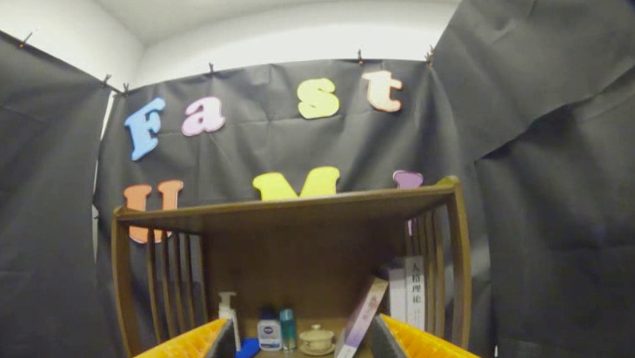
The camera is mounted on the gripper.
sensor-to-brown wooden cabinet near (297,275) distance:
0.663 metres
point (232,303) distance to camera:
0.605 metres
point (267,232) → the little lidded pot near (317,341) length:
0.339 metres
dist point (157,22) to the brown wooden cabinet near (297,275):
2.856 metres
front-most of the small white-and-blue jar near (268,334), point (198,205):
The small white-and-blue jar near (268,334)
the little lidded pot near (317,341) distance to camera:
0.535 metres
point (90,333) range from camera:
0.705 metres
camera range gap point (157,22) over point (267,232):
1.244 metres
